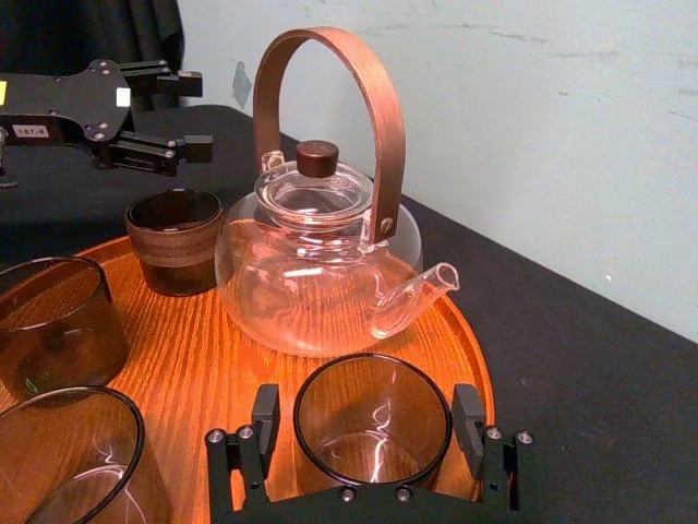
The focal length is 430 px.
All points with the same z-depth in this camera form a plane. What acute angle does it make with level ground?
Around 57 deg
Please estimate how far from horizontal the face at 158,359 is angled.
Around 0 deg
